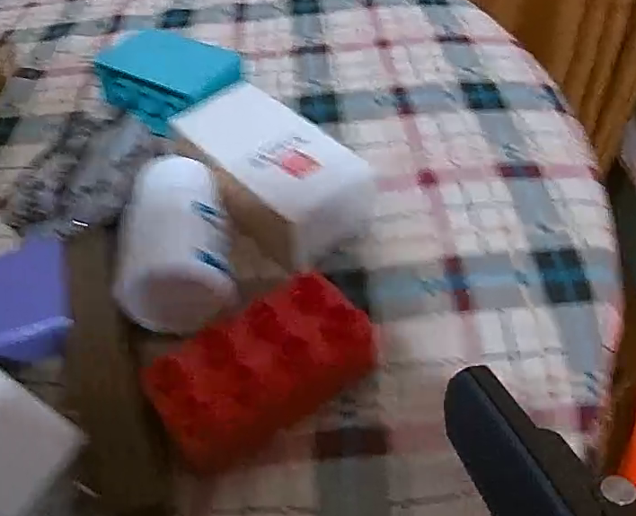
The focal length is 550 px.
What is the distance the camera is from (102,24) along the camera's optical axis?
0.312 metres

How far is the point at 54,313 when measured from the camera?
158mm

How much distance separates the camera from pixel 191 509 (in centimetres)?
13.4

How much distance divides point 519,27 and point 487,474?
80.9 cm

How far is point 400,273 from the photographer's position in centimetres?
18.9

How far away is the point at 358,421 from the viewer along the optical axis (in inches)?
5.99

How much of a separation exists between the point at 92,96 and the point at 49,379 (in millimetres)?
162

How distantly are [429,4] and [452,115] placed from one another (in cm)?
11.5

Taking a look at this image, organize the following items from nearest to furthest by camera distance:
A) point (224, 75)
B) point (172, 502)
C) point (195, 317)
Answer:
point (172, 502), point (195, 317), point (224, 75)

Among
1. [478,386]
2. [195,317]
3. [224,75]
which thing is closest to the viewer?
[478,386]

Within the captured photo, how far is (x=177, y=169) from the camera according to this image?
18.4 centimetres

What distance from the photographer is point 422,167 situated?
0.223 meters

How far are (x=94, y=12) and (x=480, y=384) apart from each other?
0.343 metres

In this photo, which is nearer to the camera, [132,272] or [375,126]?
[132,272]

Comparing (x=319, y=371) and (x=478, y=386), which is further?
(x=319, y=371)

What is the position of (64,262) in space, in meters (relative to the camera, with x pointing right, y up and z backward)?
(-0.084, -0.002, -0.170)

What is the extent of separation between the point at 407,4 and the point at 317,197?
198mm

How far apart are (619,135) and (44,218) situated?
885mm

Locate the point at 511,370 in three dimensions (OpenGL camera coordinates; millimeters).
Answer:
(61, -35, -163)

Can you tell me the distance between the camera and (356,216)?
0.646 feet

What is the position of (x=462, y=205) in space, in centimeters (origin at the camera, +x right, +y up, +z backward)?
(5.6, 1.9, -20.8)

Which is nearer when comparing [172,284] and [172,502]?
[172,502]

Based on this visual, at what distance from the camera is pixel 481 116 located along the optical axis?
24.3cm
